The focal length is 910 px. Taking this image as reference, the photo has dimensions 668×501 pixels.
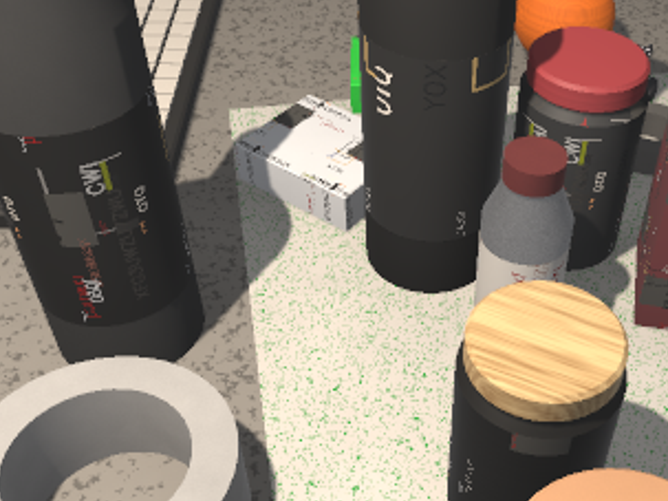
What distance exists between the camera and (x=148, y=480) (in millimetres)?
442

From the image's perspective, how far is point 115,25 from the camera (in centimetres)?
37.9

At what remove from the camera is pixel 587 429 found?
0.33 metres

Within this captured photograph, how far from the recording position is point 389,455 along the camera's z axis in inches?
17.33

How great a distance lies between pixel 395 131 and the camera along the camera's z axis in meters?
0.46

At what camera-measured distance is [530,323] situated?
34.5cm

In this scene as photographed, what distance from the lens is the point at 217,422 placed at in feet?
1.33

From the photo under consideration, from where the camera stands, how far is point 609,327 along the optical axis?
0.34m
